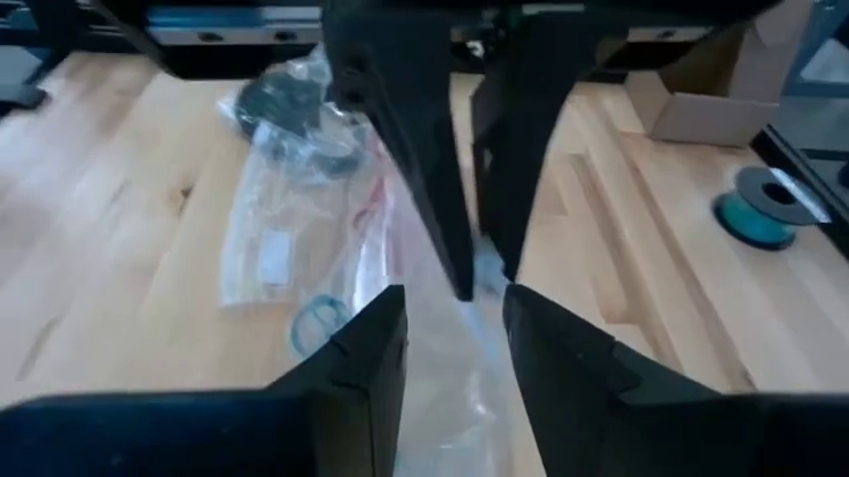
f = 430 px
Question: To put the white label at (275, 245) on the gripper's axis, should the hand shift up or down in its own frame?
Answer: You'd move down.

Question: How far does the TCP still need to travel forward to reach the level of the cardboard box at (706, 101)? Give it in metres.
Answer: About 0.329 metres along the axis.

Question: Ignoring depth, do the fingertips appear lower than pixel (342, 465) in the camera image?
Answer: No.

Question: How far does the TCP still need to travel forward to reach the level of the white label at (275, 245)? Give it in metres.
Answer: About 0.192 metres along the axis.

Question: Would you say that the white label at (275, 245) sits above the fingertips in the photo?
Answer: Yes.

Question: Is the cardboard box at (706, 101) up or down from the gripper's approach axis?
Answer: The gripper should go up.

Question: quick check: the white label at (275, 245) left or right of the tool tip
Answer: Hmm, left.

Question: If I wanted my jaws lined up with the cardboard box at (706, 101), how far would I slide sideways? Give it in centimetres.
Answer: Looks like 25.6 centimetres right.

